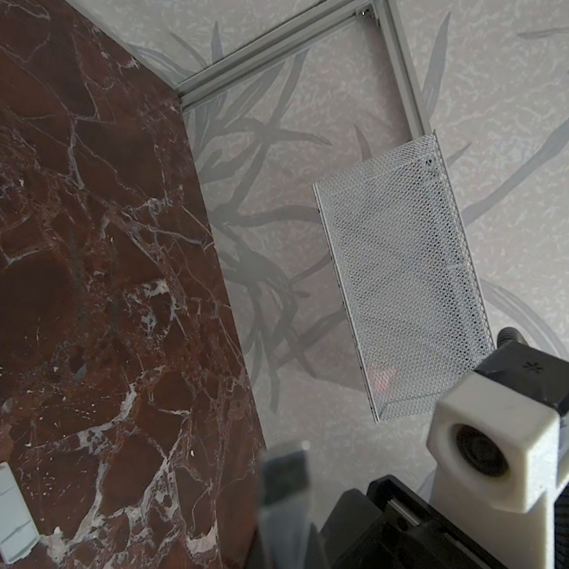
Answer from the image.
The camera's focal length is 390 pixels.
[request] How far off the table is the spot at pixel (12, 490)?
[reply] It's 0.0 cm up.
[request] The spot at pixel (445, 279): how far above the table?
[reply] Its height is 33.8 cm.
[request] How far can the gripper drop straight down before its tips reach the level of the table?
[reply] The drop is 25.5 cm.
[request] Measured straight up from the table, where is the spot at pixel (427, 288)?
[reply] It's 31.1 cm up.
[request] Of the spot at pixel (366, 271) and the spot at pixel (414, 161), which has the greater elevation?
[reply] It's the spot at pixel (414, 161).
